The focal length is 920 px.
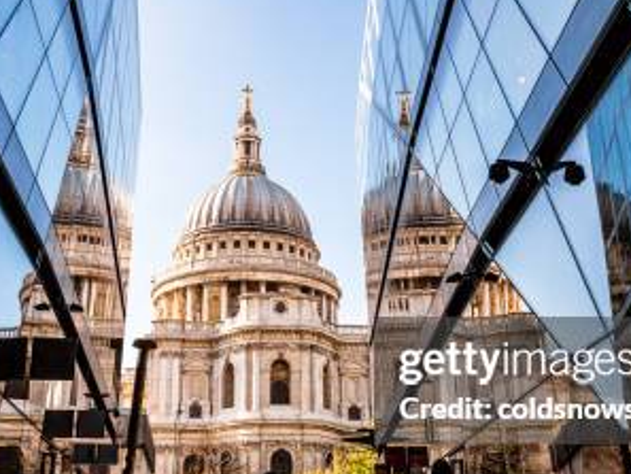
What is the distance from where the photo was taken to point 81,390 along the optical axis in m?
19.1

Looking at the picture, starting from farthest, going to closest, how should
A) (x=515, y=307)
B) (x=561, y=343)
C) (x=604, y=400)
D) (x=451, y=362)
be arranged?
(x=451, y=362), (x=515, y=307), (x=561, y=343), (x=604, y=400)

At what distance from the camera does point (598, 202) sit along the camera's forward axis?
8420mm

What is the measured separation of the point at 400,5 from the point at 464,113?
528 centimetres

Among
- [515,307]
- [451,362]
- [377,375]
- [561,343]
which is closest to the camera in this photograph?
[561,343]

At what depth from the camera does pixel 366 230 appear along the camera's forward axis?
30.9 metres

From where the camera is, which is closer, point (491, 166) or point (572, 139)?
point (572, 139)

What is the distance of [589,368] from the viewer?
8968mm

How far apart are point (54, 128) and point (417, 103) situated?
7.03m

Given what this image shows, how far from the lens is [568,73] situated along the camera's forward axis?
27.6 feet

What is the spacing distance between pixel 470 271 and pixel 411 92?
4492mm

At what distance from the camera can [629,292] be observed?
773 cm

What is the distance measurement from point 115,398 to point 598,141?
23.1 m

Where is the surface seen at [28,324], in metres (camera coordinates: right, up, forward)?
(-3.88, -1.18, 12.22)

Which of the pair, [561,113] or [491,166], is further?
[491,166]

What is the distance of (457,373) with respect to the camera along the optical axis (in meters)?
15.6

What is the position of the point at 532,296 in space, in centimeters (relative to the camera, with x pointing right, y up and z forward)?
(260, -72, 1130)

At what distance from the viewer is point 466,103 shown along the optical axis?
12899 mm

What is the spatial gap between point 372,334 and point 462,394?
16.1 metres

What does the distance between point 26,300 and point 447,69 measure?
272 inches

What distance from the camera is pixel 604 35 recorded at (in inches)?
294

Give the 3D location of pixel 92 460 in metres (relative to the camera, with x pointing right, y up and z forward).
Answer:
(-5.11, -5.11, 20.78)

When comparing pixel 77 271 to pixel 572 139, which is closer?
pixel 572 139
